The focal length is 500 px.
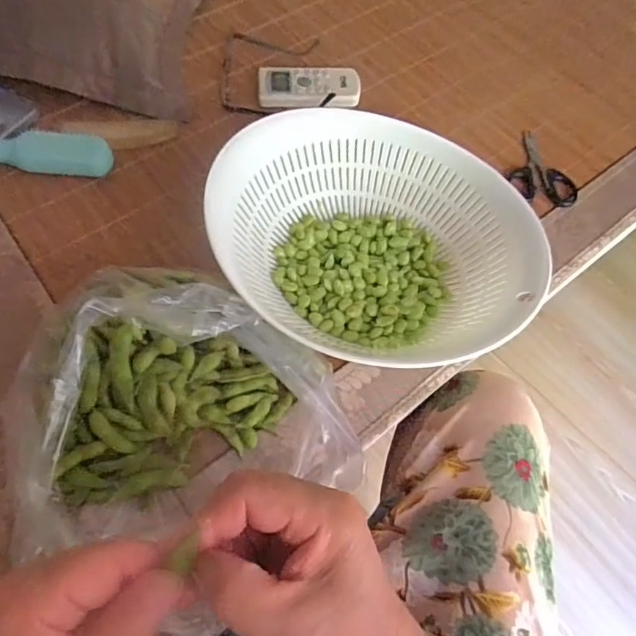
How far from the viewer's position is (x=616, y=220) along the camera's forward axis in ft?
1.84

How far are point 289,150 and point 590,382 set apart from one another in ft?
2.84

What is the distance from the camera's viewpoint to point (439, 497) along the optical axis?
426mm

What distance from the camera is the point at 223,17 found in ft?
2.31

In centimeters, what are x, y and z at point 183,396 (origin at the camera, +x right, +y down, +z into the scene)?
(-10.8, 6.2, 40.0)

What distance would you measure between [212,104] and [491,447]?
493mm

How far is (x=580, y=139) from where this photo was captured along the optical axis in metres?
0.62

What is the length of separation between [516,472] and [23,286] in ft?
1.57

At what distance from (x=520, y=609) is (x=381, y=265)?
0.30 m

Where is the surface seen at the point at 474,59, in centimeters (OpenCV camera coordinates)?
(22.0, -36.4, 70.3)

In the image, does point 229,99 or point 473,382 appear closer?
point 473,382

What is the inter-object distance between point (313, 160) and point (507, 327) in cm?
25.5

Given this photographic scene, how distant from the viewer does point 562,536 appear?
900 mm

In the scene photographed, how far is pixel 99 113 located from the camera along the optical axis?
1.951ft

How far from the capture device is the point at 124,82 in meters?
0.58

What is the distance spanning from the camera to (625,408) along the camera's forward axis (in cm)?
102.3

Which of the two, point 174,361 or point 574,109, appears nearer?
point 174,361

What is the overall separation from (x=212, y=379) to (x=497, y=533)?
0.26m

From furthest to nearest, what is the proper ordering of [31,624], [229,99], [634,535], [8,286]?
[634,535] > [229,99] > [8,286] > [31,624]

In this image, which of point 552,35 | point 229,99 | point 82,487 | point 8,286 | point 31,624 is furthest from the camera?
point 552,35

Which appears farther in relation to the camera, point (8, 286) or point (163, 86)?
point (163, 86)

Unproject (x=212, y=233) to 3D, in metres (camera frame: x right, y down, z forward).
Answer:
(-0.086, -0.069, 0.408)

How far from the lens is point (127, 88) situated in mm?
585
